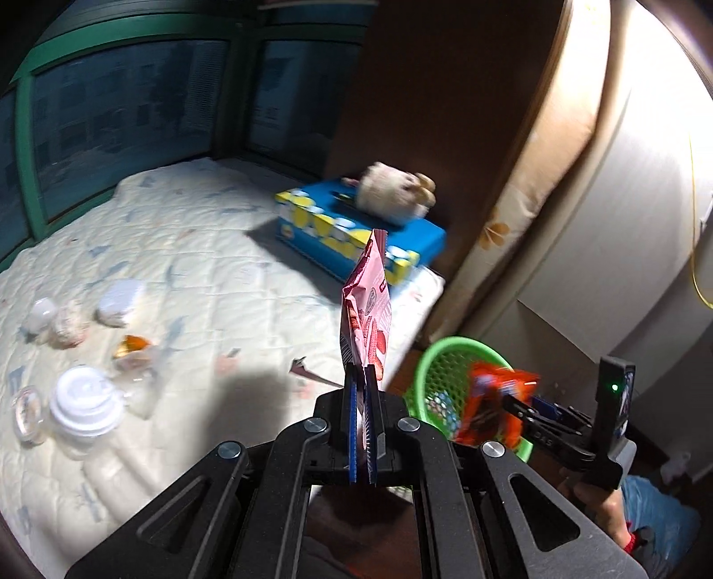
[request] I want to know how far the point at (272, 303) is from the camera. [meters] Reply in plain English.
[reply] Close to 0.349 m.
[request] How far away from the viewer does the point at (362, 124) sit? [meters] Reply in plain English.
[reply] Around 0.409 m.
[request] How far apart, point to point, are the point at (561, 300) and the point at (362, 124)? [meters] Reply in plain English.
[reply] Roughly 0.638 m in a straight line.
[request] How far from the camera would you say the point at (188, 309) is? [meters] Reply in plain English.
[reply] Close to 0.306 m.
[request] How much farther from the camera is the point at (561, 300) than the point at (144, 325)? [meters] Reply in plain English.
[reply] Estimated 0.308 m.
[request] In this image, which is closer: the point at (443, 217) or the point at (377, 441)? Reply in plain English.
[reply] The nearer one is the point at (377, 441).
